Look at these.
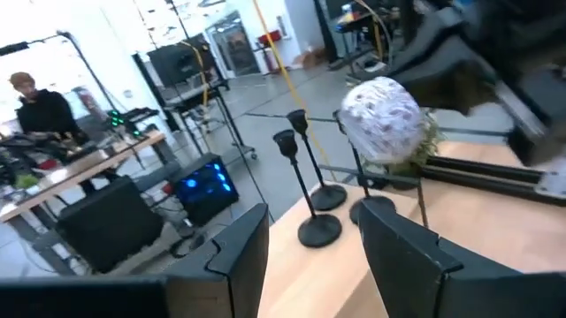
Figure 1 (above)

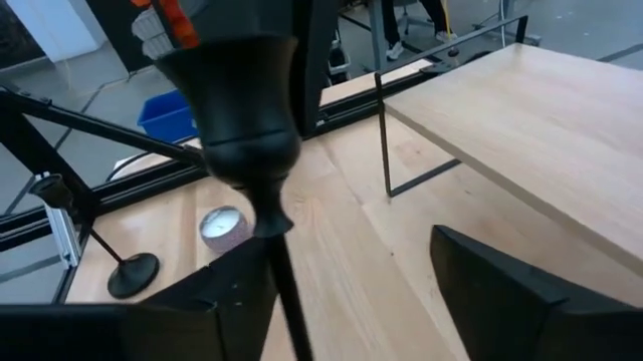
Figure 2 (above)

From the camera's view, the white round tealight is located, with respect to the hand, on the left.
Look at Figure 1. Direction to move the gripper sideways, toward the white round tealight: right.
